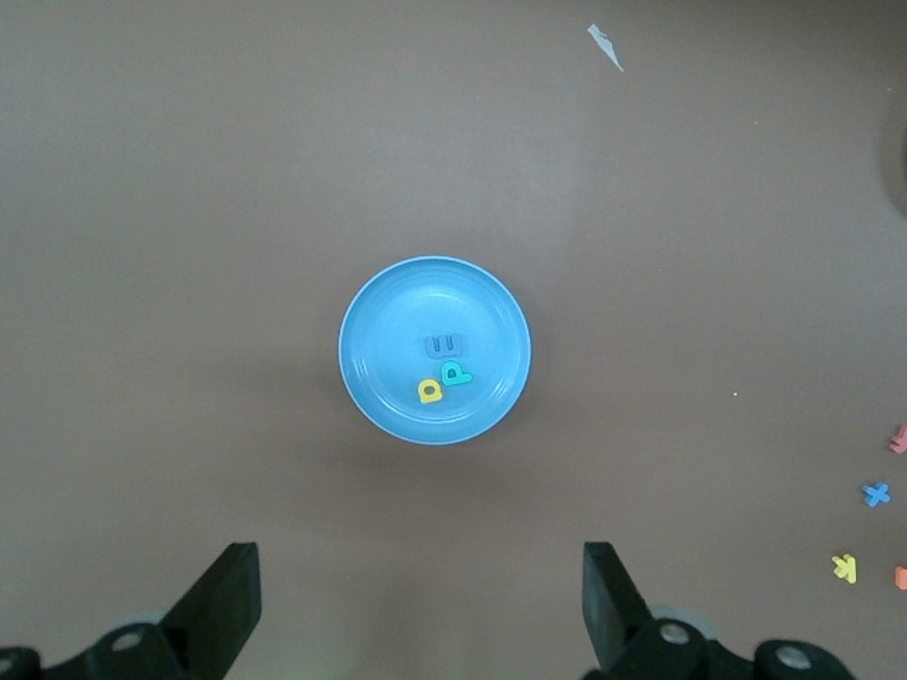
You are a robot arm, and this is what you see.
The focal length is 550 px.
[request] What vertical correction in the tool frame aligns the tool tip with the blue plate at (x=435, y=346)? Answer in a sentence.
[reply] That's 25 millimeters up, gripper frame.
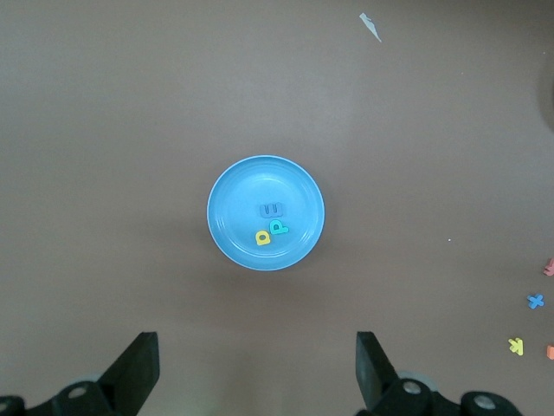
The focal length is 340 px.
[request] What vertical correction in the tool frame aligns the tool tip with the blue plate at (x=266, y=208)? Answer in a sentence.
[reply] That's 31 millimeters up, gripper frame.
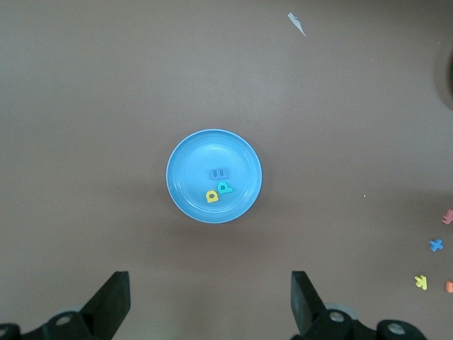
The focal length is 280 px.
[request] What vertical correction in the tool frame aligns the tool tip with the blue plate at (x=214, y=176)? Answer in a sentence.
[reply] That's 17 millimeters up, gripper frame.
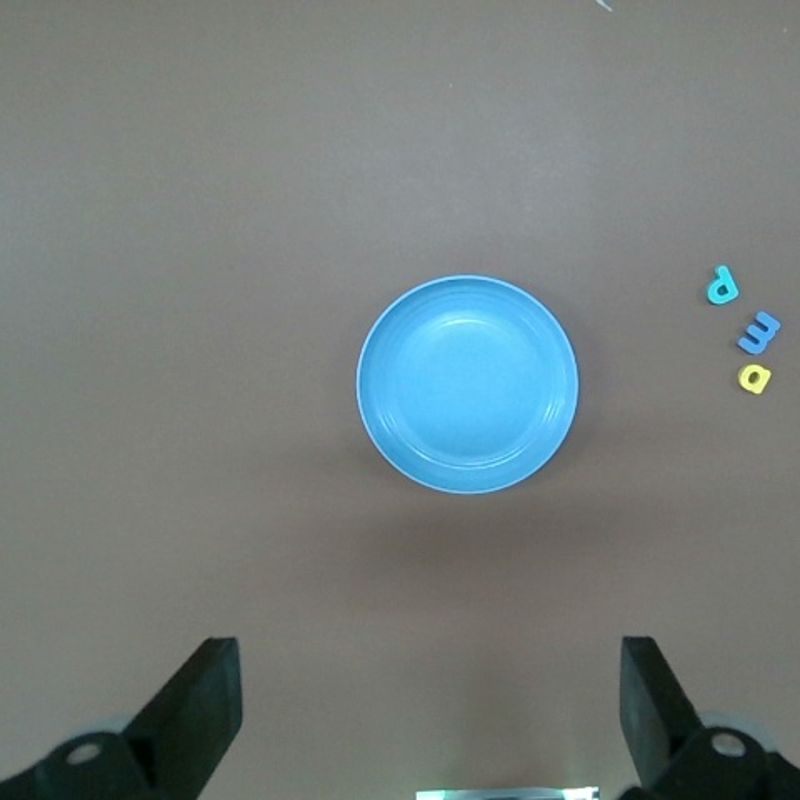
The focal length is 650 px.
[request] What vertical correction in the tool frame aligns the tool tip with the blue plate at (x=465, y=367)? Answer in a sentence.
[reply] That's 61 millimeters up, gripper frame.
